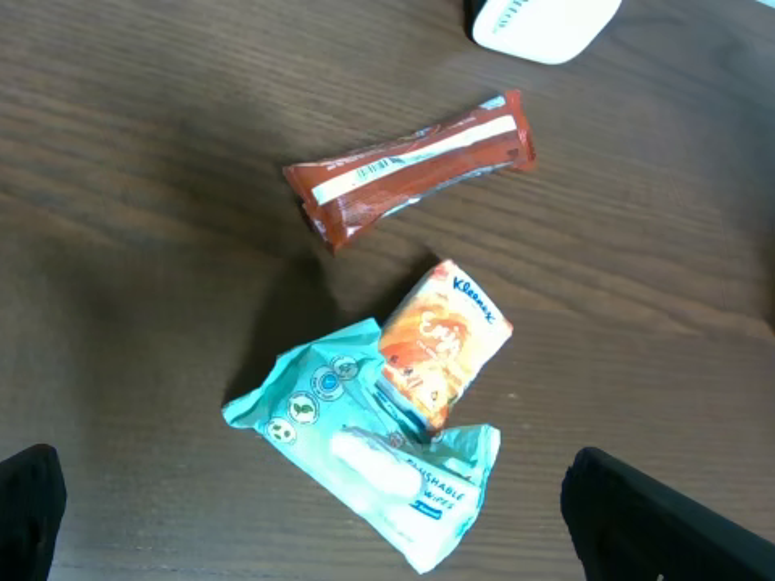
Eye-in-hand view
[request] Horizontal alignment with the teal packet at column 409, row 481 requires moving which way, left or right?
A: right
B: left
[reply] A: right
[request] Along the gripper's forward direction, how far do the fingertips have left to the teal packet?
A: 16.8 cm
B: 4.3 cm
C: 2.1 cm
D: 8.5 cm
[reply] D: 8.5 cm
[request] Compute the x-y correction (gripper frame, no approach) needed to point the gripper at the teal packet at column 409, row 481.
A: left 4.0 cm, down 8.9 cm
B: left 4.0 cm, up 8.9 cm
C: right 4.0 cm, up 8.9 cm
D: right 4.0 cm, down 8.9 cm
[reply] D: right 4.0 cm, down 8.9 cm
